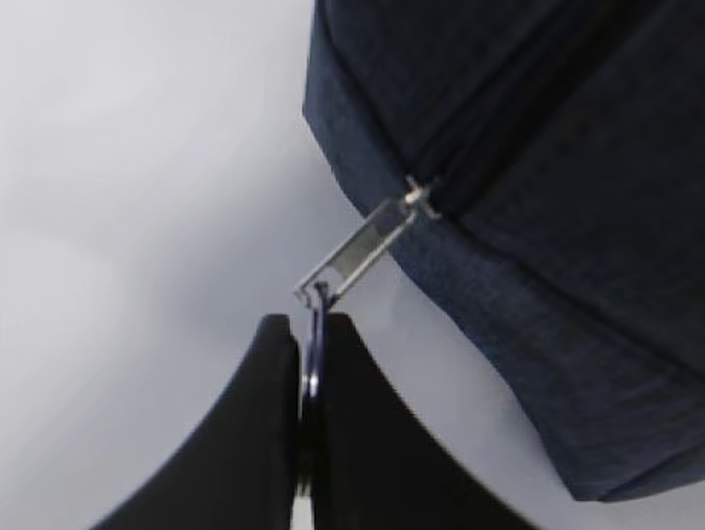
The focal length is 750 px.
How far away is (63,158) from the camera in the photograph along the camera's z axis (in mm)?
211

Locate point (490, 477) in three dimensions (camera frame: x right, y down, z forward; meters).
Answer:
(0.032, 0.049, 0.181)

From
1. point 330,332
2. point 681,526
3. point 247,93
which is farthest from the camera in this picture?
point 247,93

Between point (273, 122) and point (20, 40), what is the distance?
86mm

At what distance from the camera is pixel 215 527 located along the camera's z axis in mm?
67

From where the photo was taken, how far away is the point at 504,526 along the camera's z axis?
2.71 inches

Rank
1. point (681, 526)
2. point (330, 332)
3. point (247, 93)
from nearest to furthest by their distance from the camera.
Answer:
point (330, 332) → point (681, 526) → point (247, 93)

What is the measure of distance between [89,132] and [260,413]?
0.497 feet

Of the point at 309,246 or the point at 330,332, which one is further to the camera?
the point at 309,246

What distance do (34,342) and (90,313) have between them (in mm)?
16

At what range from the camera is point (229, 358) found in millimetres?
191

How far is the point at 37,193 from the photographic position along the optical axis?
0.679 ft

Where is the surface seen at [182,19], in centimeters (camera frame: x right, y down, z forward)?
(-5.2, -7.6, 22.4)

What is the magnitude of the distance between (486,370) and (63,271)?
0.11 m

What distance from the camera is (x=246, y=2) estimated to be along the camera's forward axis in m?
0.23

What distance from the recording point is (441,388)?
0.19 meters

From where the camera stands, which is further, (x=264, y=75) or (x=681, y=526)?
(x=264, y=75)

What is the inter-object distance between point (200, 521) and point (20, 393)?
14.1 cm

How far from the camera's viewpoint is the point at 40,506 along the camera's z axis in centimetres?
18.2

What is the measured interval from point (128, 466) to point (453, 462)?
125mm

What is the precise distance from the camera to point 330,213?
0.665 ft

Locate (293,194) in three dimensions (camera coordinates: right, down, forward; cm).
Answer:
(-1.6, -1.9, 20.5)

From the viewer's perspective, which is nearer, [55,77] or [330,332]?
[330,332]
